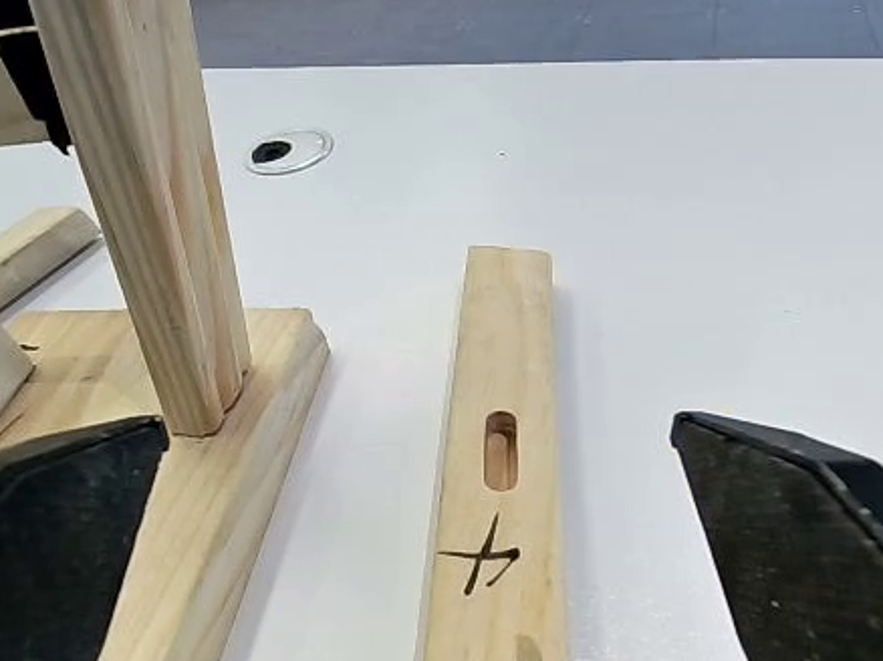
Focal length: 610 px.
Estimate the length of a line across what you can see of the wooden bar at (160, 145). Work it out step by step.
Actual span: about 3.5 cm
Opposite edges: (83, 168), (209, 131)
Apparent span = sqrt((209 - 83)^2 + (168 - 131)^2) = 131 px
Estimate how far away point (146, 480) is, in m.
0.091
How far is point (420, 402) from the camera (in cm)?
23.9
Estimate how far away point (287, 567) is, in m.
0.200
